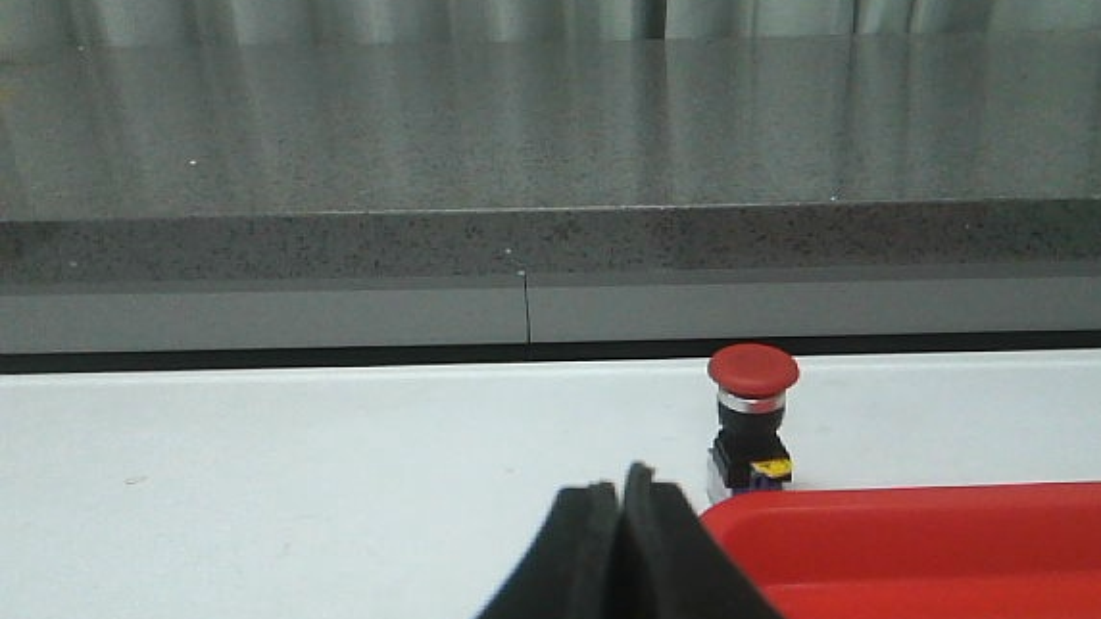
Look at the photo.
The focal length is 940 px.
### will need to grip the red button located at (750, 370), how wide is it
Best guess: 0.036 meters.

